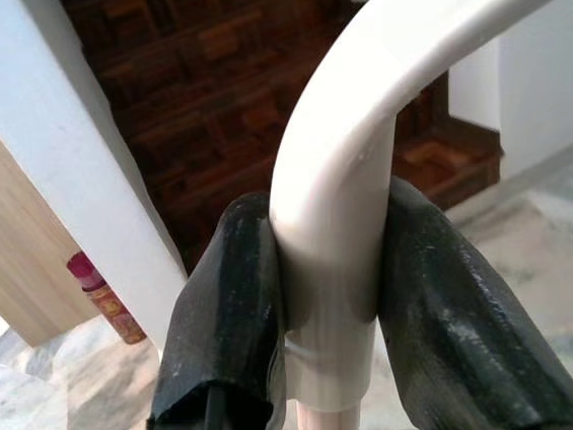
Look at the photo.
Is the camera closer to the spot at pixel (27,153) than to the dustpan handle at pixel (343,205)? no
